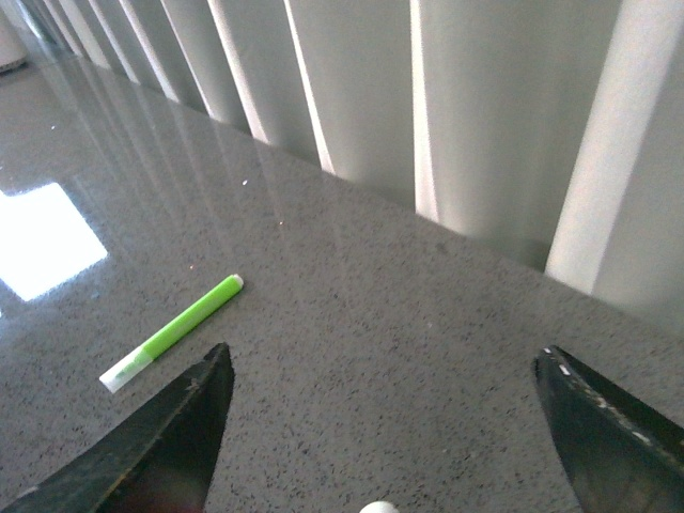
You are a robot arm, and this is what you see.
The approach-axis offset between the TCP and the lime-green marker at x=145, y=353 is 6.9 in.
The off-center distance of the lime-green marker at x=145, y=353 from the gripper centerline is 6.4 in to the left.
